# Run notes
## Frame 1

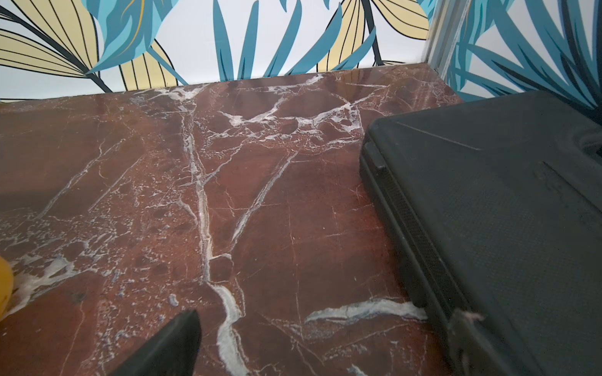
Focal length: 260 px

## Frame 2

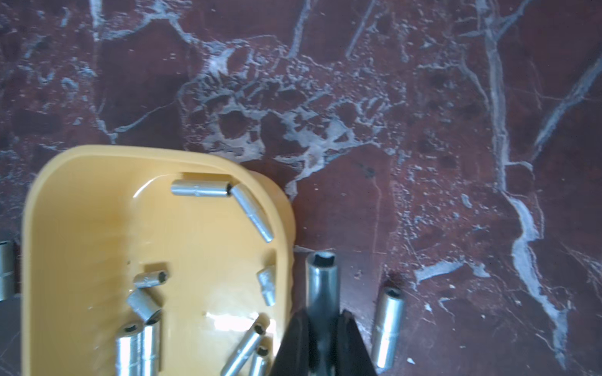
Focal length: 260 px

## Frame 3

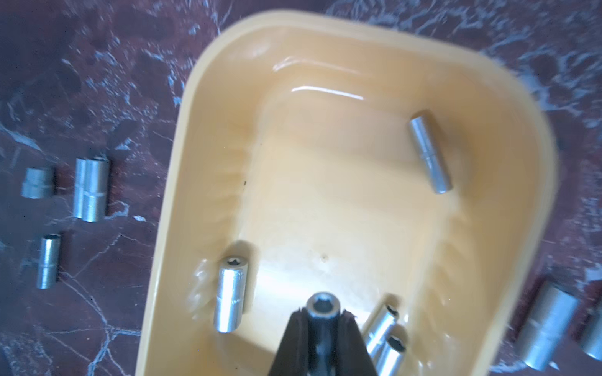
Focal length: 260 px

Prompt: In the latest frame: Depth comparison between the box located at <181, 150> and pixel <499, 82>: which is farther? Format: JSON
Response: {"estimate": "box located at <181, 150>"}

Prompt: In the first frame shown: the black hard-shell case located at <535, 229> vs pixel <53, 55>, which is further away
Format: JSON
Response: {"estimate": "pixel <53, 55>"}

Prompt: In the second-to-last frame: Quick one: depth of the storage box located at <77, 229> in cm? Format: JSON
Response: {"estimate_cm": 19.2}

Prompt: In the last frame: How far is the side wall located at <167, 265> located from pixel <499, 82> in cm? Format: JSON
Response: {"estimate_cm": 17.7}

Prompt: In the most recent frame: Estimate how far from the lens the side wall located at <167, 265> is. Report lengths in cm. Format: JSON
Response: {"estimate_cm": 14.9}

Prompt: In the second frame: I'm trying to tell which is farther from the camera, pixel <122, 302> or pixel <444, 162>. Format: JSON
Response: {"estimate": "pixel <122, 302>"}

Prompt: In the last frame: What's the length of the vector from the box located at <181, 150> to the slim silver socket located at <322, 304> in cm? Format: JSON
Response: {"estimate_cm": 9.7}

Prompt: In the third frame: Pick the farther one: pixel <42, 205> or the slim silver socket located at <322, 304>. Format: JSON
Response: {"estimate": "pixel <42, 205>"}

